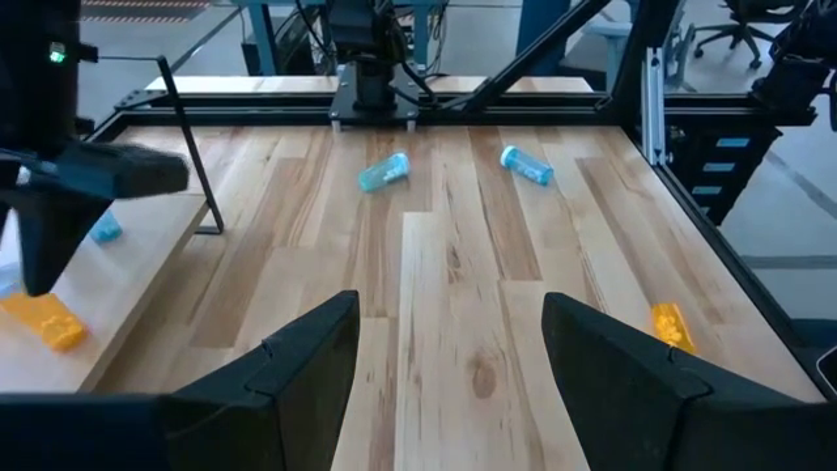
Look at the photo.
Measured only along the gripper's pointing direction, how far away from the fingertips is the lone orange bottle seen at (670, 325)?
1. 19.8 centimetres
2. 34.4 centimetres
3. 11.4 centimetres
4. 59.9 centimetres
1.
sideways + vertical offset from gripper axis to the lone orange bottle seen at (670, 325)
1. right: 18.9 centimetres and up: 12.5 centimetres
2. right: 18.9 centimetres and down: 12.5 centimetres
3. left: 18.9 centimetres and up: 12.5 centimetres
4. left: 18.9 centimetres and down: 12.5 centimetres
2.
